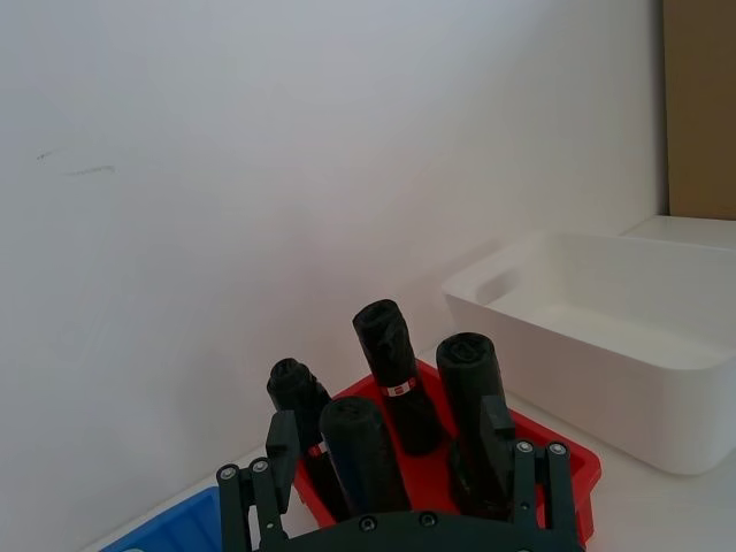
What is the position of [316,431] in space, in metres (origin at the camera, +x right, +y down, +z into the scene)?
(-0.043, 0.131, 0.365)

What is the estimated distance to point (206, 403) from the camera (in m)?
0.50

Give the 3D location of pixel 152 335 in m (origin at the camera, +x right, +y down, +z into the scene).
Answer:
(-0.221, 0.067, 0.457)

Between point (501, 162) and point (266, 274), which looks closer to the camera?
point (266, 274)

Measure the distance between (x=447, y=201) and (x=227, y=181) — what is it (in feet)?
0.95

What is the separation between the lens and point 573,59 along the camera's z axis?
677 millimetres

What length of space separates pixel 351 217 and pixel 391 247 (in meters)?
0.07

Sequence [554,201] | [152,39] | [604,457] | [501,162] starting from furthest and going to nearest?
[554,201] > [501,162] > [152,39] > [604,457]

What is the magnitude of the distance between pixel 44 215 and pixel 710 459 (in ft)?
1.91

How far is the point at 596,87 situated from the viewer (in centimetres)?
71.2

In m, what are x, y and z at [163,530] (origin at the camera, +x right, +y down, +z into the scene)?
(-0.172, 0.218, 0.375)

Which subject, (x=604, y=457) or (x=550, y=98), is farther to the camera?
(x=550, y=98)

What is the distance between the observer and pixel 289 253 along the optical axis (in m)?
0.52

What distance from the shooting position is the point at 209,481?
0.51 meters

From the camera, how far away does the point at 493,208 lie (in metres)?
0.65

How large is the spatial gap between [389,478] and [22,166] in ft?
1.29

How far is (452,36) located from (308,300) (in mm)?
378

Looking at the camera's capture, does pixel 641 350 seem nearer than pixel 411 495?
No

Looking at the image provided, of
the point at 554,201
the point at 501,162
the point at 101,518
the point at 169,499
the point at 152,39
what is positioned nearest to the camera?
the point at 152,39

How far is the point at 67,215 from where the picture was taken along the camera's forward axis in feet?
1.33

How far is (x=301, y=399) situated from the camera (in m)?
0.35

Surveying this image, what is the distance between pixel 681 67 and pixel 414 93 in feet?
1.60

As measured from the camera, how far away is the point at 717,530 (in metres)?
0.32
